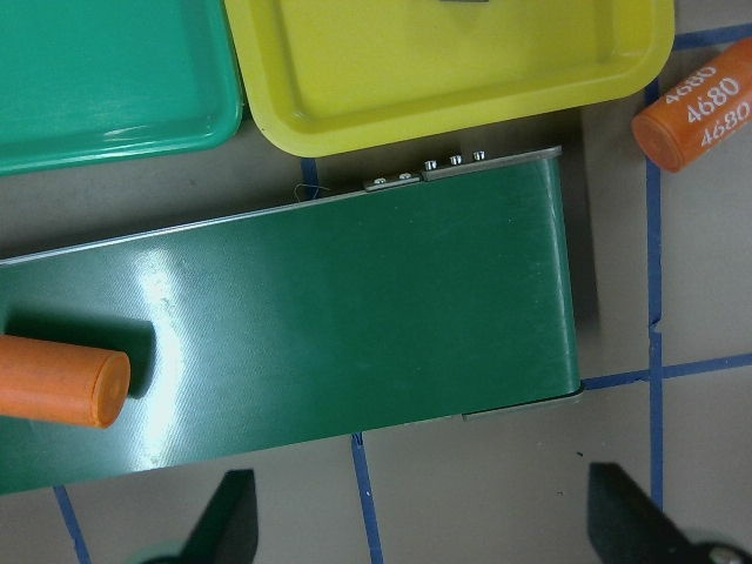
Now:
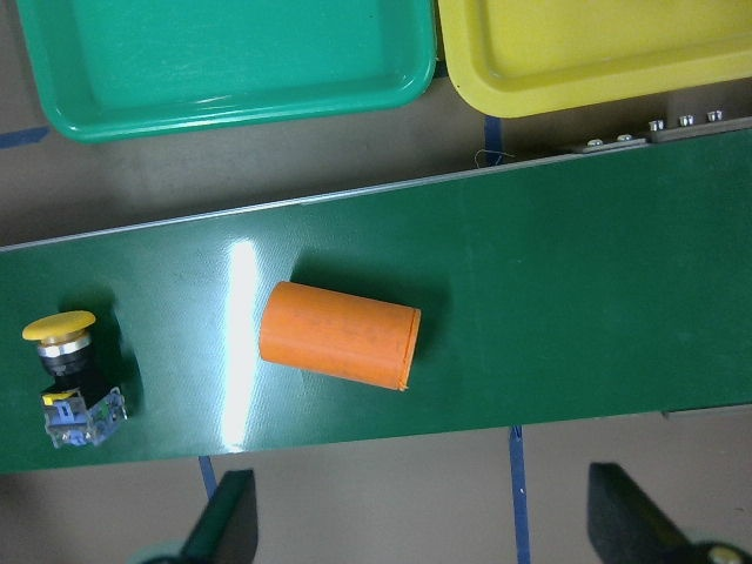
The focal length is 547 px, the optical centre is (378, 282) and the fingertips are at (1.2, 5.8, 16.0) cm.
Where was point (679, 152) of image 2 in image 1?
[446, 189]
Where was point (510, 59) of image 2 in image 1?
[316, 102]
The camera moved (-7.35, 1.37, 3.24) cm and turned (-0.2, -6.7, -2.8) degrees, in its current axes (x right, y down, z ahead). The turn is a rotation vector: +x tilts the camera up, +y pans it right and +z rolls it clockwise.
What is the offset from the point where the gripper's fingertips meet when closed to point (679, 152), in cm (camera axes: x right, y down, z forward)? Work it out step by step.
In image 1: (446, 189)
Lens distortion: small
With the camera's turn undone = (446, 189) rotated by (0.2, 6.7, 2.8) degrees = (517, 190)
Disparity in x = 517 - 679 = -162 px
Pixels from centre = 517 - 378 = 139 px
Depth = (focal length * move right - pixels from centre * move ahead) / disparity = (547 * (-7.35) - 139 * 3.24) / (-162) = (-4020.45 - 450.36) / (-162) = -4470.81 / (-162) = 27.6 cm
Right of the camera = (x - centre x) * depth / focal length = (679 - 378) * 27.6 / 547 = 15.2 cm
Down from the camera = (y - centre y) * depth / focal length = (152 - 282) * 27.6 / 547 = -6.6 cm
From the fingertips = (right, down, depth) - fingertips = (15.2, -6.6, 27.6) - (1.2, 5.8, 16.0) = (14.0, -12.4, 11.6) cm
If I closed now, would that point be between the fingertips? no
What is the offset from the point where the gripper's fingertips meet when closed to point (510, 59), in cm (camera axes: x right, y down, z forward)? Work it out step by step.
In image 1: (316, 102)
Lens distortion: small
With the camera's turn undone = (316, 102) rotated by (0.2, 6.7, 2.8) degrees = (389, 100)
Disparity in x = 389 - 510 = -121 px
Pixels from centre = 389 - 378 = 11 px
Depth = (focal length * move right - pixels from centre * move ahead) / disparity = (547 * (-7.35) - 11 * 3.24) / (-121) = (-4020.45 - 35.64) / (-121) = -4056.09 / (-121) = 33.5 cm
Right of the camera = (x - centre x) * depth / focal length = (510 - 378) * 33.5 / 547 = 8.1 cm
Down from the camera = (y - centre y) * depth / focal length = (59 - 282) * 33.5 / 547 = -13.7 cm
From the fingertips = (right, down, depth) - fingertips = (8.1, -13.7, 33.5) - (1.2, 5.8, 16.0) = (6.9, -19.5, 17.5) cm
If I closed now, would that point be between the fingertips? no
